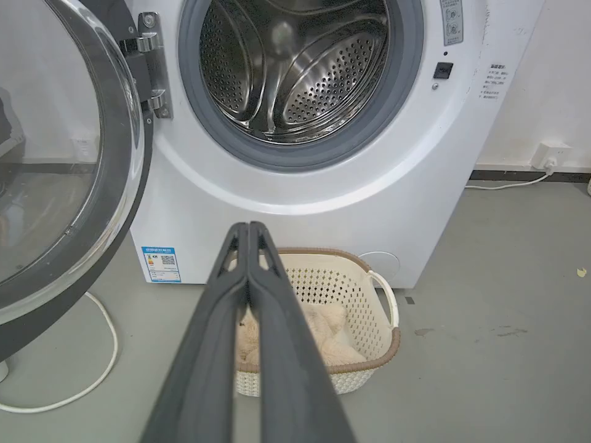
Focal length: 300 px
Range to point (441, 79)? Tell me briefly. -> Somewhere near 45.3 cm.
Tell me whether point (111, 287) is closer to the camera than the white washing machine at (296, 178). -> No.
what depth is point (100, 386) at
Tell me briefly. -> About 50.0 cm.
